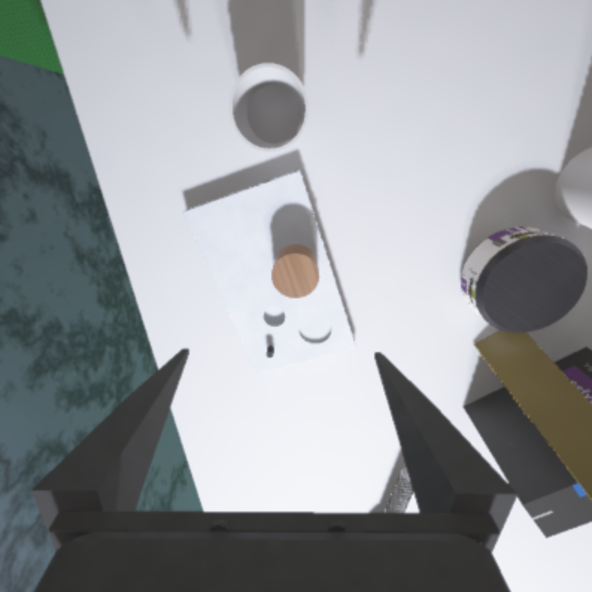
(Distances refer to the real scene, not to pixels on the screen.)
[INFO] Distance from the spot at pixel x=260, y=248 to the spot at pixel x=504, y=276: 19.5 centimeters
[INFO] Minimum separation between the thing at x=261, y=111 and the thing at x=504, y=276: 17.3 centimeters
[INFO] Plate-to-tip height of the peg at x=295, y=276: 2.4 centimeters
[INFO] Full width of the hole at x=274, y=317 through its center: 2.1 centimeters
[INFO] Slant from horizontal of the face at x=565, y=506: 0 deg
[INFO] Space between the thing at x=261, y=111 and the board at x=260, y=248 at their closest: 2.1 centimeters
